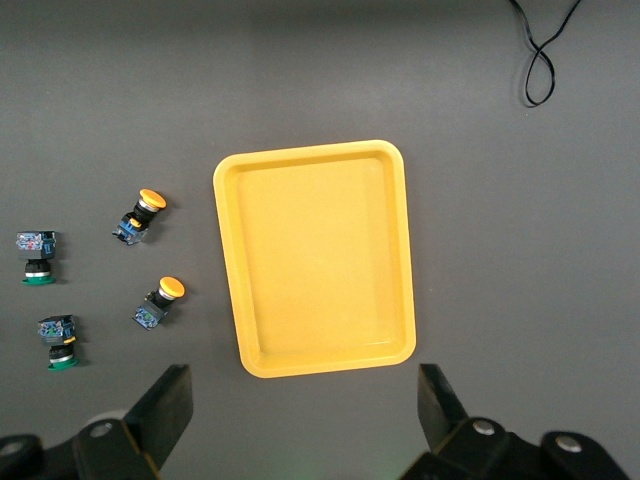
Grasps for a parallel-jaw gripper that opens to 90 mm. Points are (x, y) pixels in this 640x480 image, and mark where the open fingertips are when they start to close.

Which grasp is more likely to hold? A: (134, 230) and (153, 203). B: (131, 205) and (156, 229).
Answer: B

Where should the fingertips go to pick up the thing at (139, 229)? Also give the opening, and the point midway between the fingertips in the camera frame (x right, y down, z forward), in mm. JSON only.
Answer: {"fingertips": [[129, 205], [157, 228]], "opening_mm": 51, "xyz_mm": [-263, -36, 566]}

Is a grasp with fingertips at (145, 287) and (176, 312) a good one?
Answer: Yes

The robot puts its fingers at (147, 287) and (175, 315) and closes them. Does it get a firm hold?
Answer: Yes

